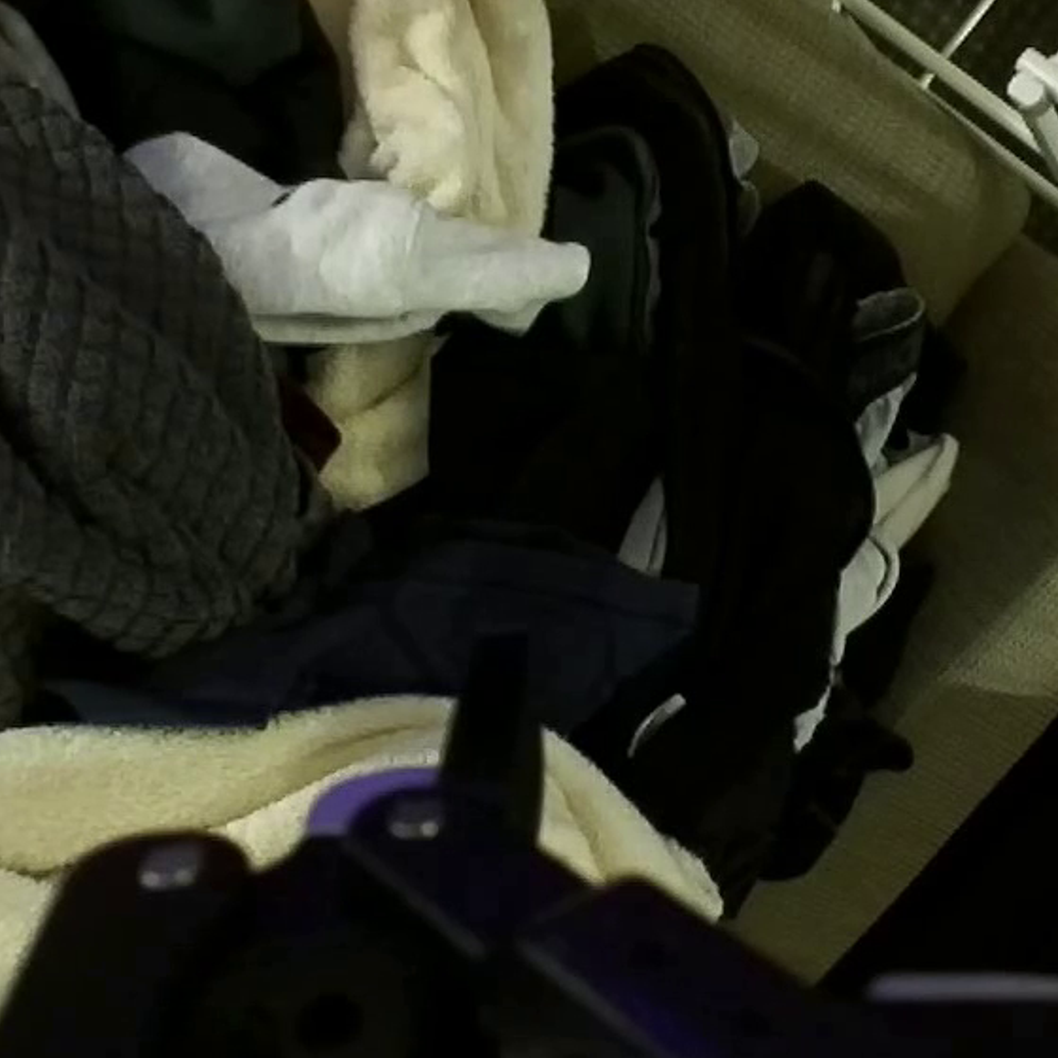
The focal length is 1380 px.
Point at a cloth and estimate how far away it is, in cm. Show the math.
Location: (352, 261)
Edge pixels: (327, 342), (365, 182)
Apparent span = √((365 − 327)² + (342 − 182)²) = 164 px
True span ≈ 7.2 cm
Depth = focal length × true span / apparent span = 1380 × 7.2 / 164 = 60.6 cm
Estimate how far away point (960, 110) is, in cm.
108.5
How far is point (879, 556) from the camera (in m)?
0.858
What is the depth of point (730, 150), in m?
0.827
